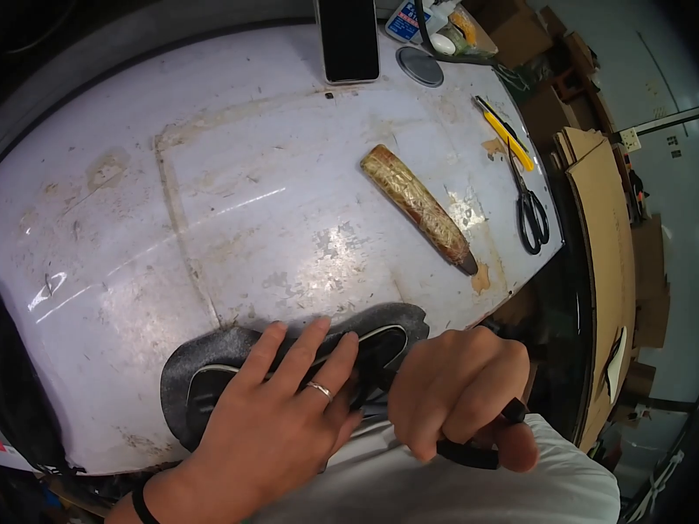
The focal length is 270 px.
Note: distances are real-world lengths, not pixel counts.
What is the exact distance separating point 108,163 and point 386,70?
0.357 meters

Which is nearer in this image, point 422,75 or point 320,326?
point 320,326

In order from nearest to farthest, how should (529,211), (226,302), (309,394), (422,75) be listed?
(309,394)
(226,302)
(422,75)
(529,211)

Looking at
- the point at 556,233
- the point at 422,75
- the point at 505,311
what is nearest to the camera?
the point at 422,75

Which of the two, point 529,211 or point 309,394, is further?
point 529,211

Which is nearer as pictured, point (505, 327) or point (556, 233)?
point (556, 233)

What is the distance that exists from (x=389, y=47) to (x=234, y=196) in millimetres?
316

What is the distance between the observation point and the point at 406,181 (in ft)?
0.885

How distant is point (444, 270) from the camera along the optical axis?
0.300m

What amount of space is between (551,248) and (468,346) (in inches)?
16.03

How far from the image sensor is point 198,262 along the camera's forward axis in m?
0.214

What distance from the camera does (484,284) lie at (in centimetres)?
32.4

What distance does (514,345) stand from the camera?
0.135 meters

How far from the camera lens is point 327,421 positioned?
163mm

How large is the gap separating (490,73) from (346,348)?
21.80 inches

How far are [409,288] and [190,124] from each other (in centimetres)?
29.0

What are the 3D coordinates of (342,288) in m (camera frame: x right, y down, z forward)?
(-0.007, 0.025, 0.259)

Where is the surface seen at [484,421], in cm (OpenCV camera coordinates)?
(7.0, 8.1, 10.8)

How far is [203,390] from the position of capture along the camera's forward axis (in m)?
0.189

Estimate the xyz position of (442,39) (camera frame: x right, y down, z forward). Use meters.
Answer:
(0.171, -0.385, 0.329)

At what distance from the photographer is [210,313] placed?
0.712 feet

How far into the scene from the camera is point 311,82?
0.259m

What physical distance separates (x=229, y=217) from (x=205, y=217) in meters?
0.023
